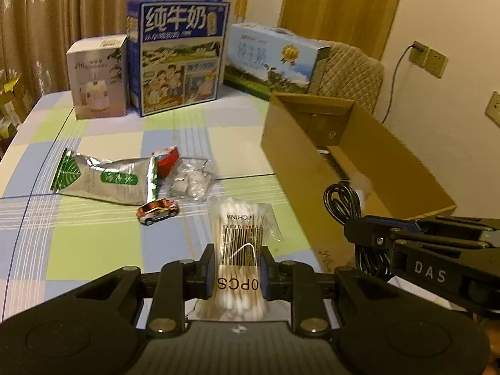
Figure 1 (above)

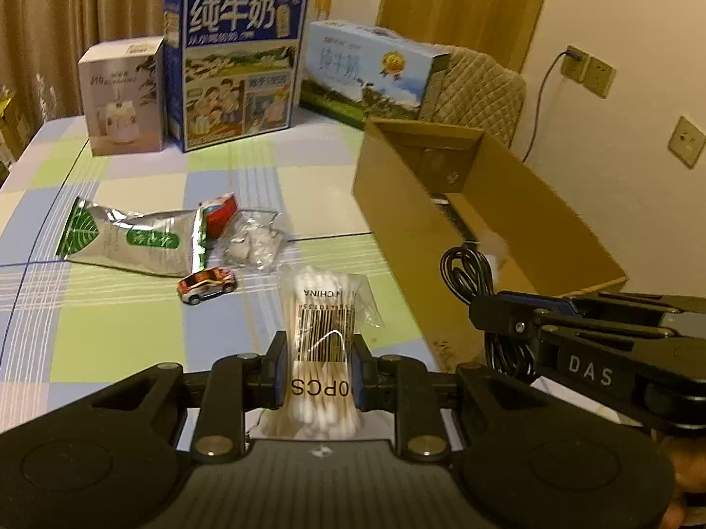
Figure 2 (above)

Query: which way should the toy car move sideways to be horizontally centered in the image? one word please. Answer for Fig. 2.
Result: right
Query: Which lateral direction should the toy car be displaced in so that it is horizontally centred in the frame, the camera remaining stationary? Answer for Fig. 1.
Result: right
